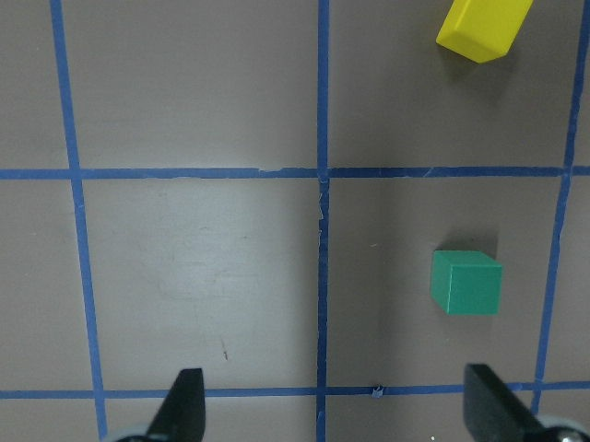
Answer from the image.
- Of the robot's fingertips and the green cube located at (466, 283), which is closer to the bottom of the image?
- the robot's fingertips
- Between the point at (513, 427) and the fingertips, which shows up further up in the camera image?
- the fingertips
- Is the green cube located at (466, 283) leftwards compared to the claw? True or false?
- false
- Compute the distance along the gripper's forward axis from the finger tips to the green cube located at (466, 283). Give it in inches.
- 9.1 in
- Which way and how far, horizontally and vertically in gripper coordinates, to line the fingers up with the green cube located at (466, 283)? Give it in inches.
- 5.5 in right and 1.0 in down
